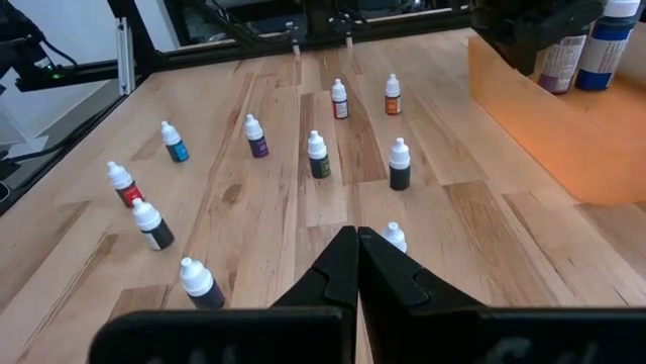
**Question:** Left or right of the claw is the white-capped bottle at (200, 287)? Answer in a sentence.
**Answer:** For alignment with the white-capped bottle at (200, 287), the direction of travel is left.

**Question:** Robot, how far up or down in your own frame do you need to shift to line up with the white-capped bottle at (200, 287)? Answer in a sentence.
**Answer:** To line the gripper up with the white-capped bottle at (200, 287) in its own frame, it must move 7.6 cm down.

**Question:** Robot, how far forward along the tool axis is the white-capped bottle at (200, 287) from your fingertips? Answer in a sentence.
**Answer:** The approach-axis offset between the TCP and the white-capped bottle at (200, 287) is 7.2 cm.

